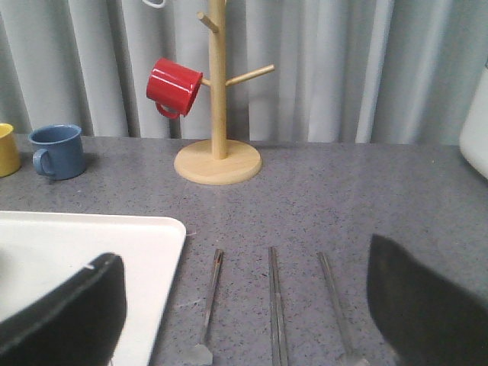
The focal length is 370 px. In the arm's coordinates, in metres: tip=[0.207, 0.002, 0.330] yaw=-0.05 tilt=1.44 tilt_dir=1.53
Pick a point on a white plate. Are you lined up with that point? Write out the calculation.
White plate: at (44, 247)
Where the gripper would land, going straight down: below the picture
Gap right in the picture ≈ -0.251 m
Gap up in the picture ≈ 0.270 m
Picture right, in the arm's axes = (cos(yaw), sin(yaw)) = (cos(-0.05), sin(-0.05)) = (0.999, -0.050)
Picture up, in the arm's axes = (-sin(yaw), cos(yaw)) = (0.050, 0.999)
Move = gap right · picture right + gap up · picture up = -0.251 · (0.999, -0.050) + 0.270 · (0.050, 0.999) = (-0.237, 0.282) m
Target = tip + move = (0.207, 0.002) + (-0.237, 0.282) = (-0.030, 0.284) m
Length of the move = √((-0.237)² + 0.282²) = 0.368 m
Lined up (within 0.02 m)? 0.368 ≥ 0.02, so no
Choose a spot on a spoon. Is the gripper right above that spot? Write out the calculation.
Spoon: at (199, 354)
Where the gripper would land, going straight down: below the picture
Gap right in the picture ≈ -0.051 m
Gap up in the picture ≈ 0.129 m
Picture right, in the arm's axes = (cos(yaw), sin(yaw)) = (cos(-0.05), sin(-0.05)) = (0.999, -0.050)
Picture up, in the arm's axes = (-sin(yaw), cos(yaw)) = (0.050, 0.999)
Move = gap right · picture right + gap up · picture up = -0.051 · (0.999, -0.050) + 0.129 · (0.050, 0.999) = (-0.044, 0.131) m
Target = tip + move = (0.207, 0.002) + (-0.044, 0.131) = (0.163, 0.133) m
Length of the move = √((-0.044)² + 0.131²) = 0.138 m
Lined up (within 0.02 m)? 0.138 ≥ 0.02, so no
